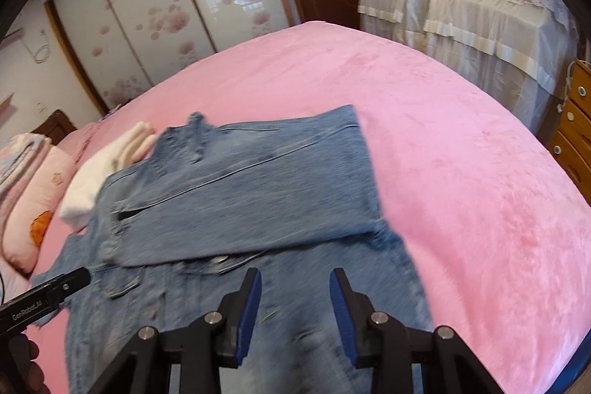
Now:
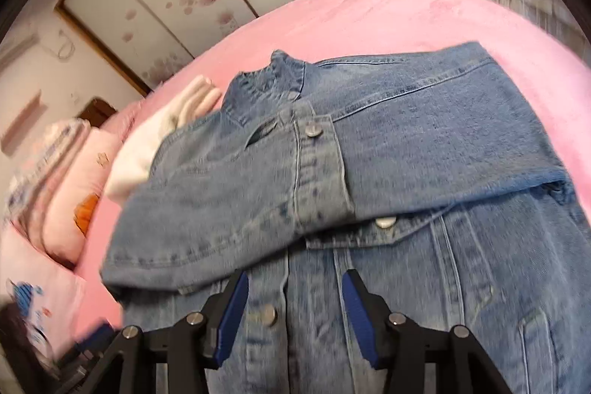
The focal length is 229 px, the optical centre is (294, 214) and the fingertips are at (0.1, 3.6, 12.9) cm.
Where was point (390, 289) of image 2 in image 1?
[214, 302]
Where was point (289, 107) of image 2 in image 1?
[187, 168]
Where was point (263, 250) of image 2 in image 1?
[148, 270]
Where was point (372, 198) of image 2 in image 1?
[213, 244]
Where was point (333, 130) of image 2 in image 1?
[207, 190]
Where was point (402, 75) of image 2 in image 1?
[269, 143]
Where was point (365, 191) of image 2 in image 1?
[211, 239]
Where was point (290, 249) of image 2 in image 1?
[166, 271]
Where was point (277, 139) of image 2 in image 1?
[173, 195]
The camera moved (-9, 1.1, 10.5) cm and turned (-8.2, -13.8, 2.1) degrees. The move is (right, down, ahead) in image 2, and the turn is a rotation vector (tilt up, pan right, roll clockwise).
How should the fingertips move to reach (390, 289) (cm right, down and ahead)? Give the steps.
Match in image 1: (214, 302)
Lens distortion: too large to triangulate
Estimated depth ≈ 13.8 cm
Right of the camera ≈ 6.4 cm
Down from the camera ≈ 5.1 cm
From the fingertips = (right, down, depth) - fingertips = (6.4, 5.1, 13.8) - (0.1, 3.6, 12.9) = (6.3, 1.5, 0.9) cm
Between the fingers? no
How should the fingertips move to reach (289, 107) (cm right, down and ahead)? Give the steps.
Match in image 1: (187, 168)
Lens distortion: too large to triangulate
Estimated depth ≈ 26.3 cm
Right of the camera ≈ -0.7 cm
Down from the camera ≈ -13.3 cm
From the fingertips = (right, down, depth) - fingertips = (-0.7, -13.3, 26.3) - (0.1, 3.6, 12.9) = (-0.8, -16.9, 13.4) cm
Between the fingers? no
